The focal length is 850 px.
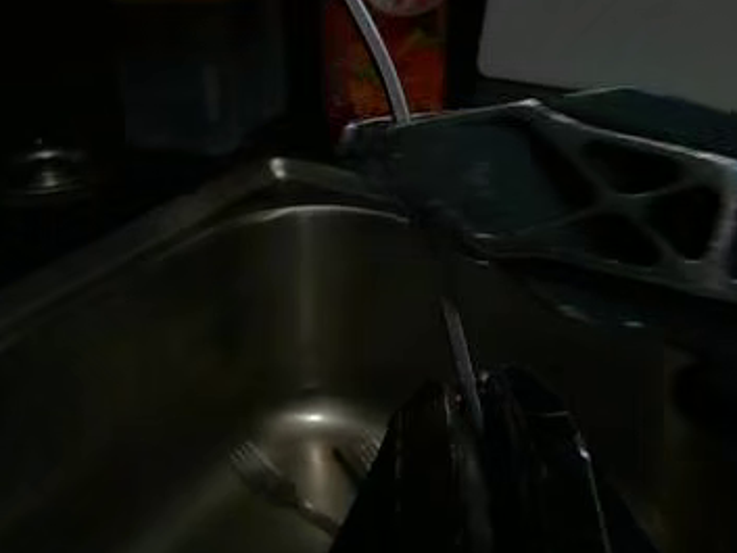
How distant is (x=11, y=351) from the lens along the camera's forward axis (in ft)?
1.46

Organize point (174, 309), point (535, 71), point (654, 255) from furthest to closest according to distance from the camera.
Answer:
point (535, 71), point (174, 309), point (654, 255)

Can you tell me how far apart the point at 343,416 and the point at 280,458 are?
55 mm

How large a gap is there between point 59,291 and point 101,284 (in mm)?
23

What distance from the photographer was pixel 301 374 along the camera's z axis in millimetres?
610

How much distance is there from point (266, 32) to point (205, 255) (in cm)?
18.4

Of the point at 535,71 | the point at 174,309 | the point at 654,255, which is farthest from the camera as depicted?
the point at 535,71

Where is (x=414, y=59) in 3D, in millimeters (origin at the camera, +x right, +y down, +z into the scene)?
(34, -158, 620)

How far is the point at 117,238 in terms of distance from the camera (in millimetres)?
514

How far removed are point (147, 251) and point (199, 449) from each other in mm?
147

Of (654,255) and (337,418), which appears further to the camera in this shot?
(337,418)

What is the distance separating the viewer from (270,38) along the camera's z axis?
0.63 metres

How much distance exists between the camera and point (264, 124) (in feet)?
2.12

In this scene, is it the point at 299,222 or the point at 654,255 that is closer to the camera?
the point at 654,255

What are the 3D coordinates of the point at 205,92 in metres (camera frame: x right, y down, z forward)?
(-0.110, -0.125, 0.585)

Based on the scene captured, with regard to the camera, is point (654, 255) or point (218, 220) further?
point (218, 220)

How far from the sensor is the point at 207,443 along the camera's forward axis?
1.910 feet

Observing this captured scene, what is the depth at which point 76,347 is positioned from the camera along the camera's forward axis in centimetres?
47.6

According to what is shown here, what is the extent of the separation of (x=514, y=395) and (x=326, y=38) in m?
0.57

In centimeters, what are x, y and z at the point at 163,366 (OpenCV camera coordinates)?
(-12.7, 5.6, 53.2)

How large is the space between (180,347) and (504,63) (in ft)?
1.24

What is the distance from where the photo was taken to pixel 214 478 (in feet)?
1.92

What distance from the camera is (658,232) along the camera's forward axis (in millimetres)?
89
